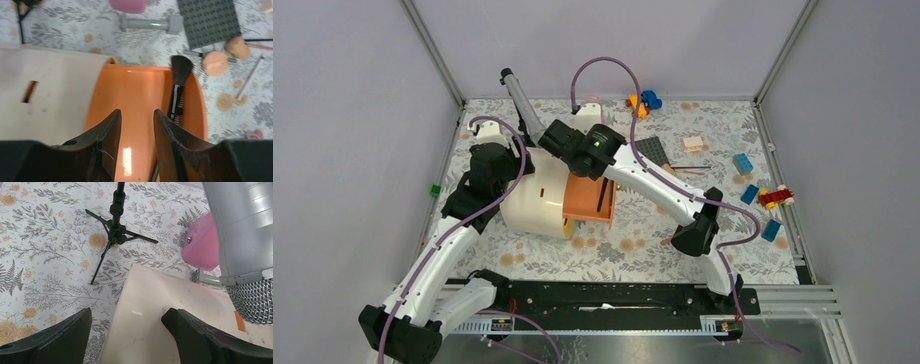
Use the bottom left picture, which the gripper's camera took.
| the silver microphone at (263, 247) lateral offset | 7.0 cm right |
